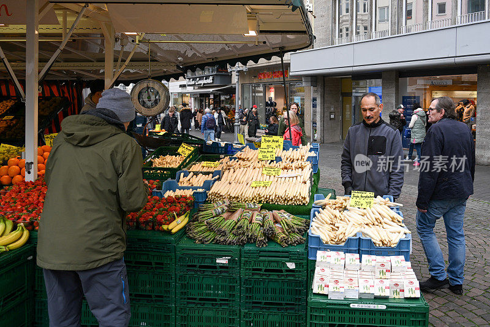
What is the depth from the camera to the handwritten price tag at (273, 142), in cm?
803.9
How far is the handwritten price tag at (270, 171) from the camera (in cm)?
635.2
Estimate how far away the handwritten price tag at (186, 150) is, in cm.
808.6
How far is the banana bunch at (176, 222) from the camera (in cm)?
437.9
